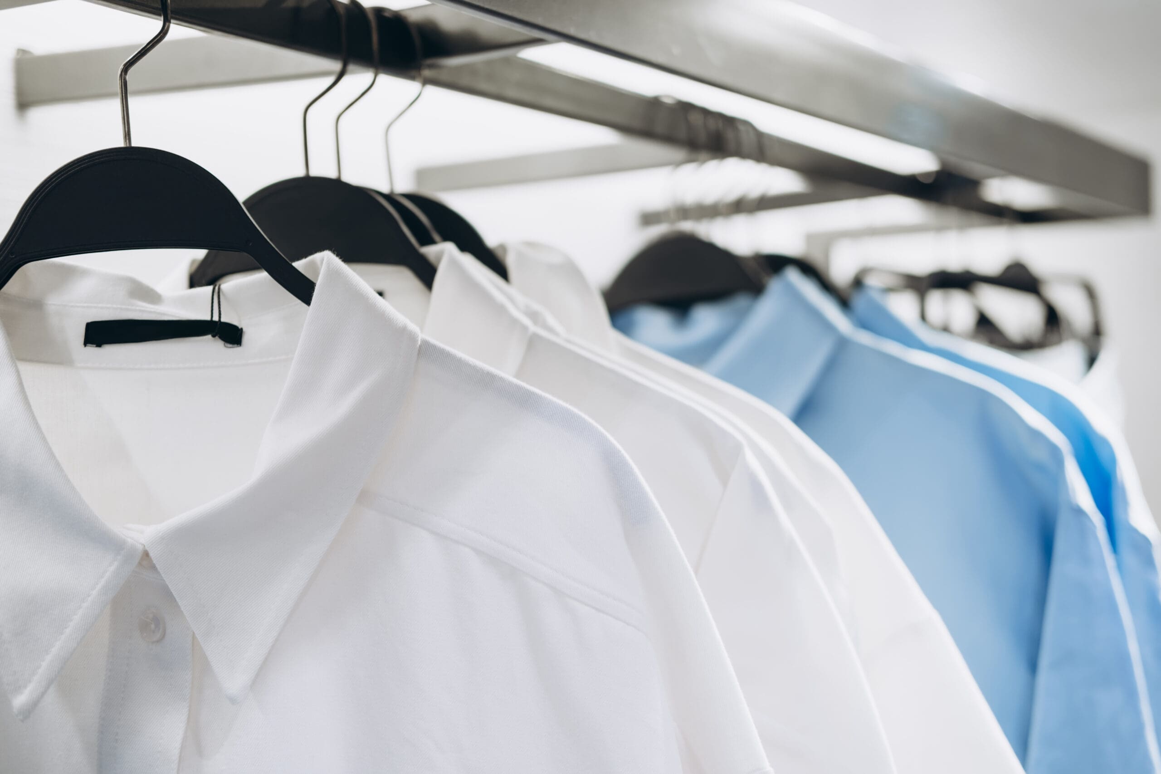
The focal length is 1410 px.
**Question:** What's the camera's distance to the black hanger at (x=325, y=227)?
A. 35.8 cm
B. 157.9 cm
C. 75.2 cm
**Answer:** C. 75.2 cm

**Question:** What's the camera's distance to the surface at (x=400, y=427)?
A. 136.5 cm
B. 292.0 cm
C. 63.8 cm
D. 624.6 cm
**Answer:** C. 63.8 cm

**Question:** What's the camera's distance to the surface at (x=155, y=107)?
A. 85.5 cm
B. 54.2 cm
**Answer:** A. 85.5 cm

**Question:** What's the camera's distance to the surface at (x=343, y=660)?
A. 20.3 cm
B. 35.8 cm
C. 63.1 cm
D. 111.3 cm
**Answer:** C. 63.1 cm

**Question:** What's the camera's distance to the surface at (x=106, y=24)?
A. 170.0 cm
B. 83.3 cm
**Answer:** B. 83.3 cm

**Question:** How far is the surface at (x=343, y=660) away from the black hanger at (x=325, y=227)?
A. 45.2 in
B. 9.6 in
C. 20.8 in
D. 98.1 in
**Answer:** B. 9.6 in

